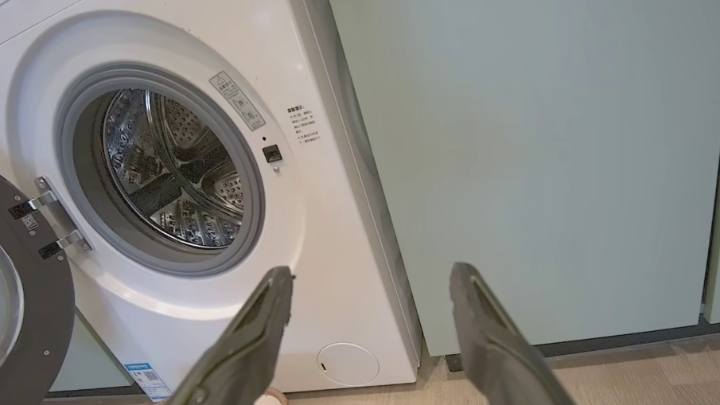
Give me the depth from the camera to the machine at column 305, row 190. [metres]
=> 0.538 metres
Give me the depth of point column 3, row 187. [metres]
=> 0.569 metres
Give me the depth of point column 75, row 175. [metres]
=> 0.608 metres
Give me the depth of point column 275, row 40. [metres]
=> 0.454 metres
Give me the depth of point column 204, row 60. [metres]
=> 0.491 metres
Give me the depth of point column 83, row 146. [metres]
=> 0.606 metres
